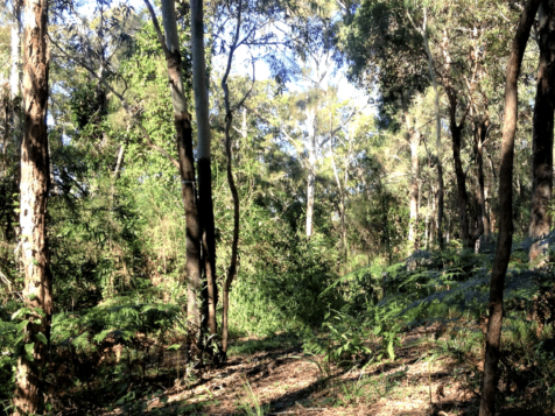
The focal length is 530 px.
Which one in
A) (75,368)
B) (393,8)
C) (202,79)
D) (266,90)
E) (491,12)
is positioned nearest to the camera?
(75,368)

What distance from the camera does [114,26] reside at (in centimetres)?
835

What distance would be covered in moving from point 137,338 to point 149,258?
6.33 m

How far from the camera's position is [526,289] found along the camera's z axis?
3.37 metres

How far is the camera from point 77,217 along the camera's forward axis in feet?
34.2

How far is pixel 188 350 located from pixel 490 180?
2757 cm

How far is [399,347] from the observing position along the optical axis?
5.63m

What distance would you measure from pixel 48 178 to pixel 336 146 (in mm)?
29020

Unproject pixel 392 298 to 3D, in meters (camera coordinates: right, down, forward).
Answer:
(1.05, 0.83, 4.74)

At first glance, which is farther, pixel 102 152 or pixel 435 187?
pixel 435 187

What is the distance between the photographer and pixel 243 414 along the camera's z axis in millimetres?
4361

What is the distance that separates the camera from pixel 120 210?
37.8 feet

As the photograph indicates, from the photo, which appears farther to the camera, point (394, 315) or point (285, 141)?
point (285, 141)

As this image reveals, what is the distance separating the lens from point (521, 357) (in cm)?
385

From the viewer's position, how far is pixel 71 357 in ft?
17.4

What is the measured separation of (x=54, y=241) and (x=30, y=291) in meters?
5.12

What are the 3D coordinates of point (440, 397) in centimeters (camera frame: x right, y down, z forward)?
(120, 140, 383)

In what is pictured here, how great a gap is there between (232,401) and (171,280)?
6127mm

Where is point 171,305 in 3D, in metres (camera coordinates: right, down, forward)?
(-1.13, 1.06, 5.85)

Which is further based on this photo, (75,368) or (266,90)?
(266,90)

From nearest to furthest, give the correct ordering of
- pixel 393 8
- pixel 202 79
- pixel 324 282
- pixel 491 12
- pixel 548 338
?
pixel 548 338
pixel 202 79
pixel 324 282
pixel 491 12
pixel 393 8

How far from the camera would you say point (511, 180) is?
105 inches

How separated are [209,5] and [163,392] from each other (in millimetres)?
8254
